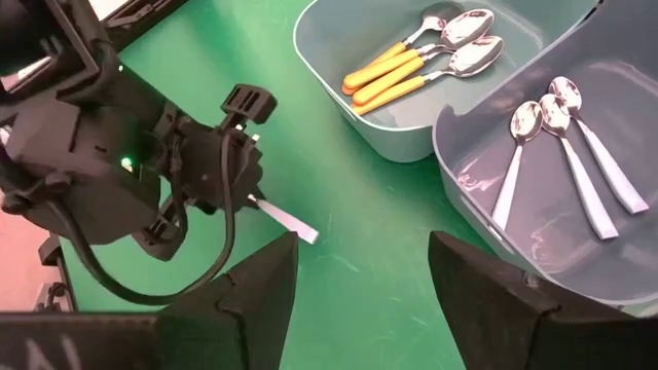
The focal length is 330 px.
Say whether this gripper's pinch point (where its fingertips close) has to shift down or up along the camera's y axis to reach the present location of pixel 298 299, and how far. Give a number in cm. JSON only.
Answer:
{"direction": "down", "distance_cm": 10.2}

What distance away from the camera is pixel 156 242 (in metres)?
0.281

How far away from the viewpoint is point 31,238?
493mm

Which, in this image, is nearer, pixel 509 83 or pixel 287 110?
pixel 509 83

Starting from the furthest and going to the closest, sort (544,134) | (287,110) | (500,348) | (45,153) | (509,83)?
(287,110)
(544,134)
(509,83)
(45,153)
(500,348)

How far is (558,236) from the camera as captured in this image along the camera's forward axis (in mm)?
315

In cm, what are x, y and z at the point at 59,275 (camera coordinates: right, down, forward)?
(-38.0, 12.2, 45.9)

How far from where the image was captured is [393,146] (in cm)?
31.6

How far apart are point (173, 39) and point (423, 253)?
520mm

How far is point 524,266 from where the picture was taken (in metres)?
0.238

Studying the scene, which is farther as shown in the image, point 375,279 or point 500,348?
point 375,279

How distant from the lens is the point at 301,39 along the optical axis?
335 millimetres

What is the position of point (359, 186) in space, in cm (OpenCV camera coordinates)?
(3.2, -0.2, 38.6)

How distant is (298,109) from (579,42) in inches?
12.25

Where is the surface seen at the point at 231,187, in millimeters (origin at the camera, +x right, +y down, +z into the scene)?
(-77, -1, 257)

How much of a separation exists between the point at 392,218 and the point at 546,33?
27.8 centimetres

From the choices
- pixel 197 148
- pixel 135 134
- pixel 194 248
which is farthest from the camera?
pixel 194 248

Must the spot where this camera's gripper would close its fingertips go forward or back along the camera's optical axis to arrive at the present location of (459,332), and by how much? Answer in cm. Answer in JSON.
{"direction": "back", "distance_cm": 2.2}

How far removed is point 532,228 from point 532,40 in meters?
0.228

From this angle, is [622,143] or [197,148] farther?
[622,143]

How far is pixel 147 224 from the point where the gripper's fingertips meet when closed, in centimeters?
16.4

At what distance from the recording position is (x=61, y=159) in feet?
0.551

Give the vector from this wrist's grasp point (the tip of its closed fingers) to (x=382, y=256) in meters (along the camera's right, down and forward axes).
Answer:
(0.044, 0.054, 0.245)

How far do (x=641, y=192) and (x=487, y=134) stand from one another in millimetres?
145

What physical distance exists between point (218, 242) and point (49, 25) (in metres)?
0.276

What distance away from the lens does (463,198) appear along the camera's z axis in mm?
269

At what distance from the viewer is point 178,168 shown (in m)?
0.261
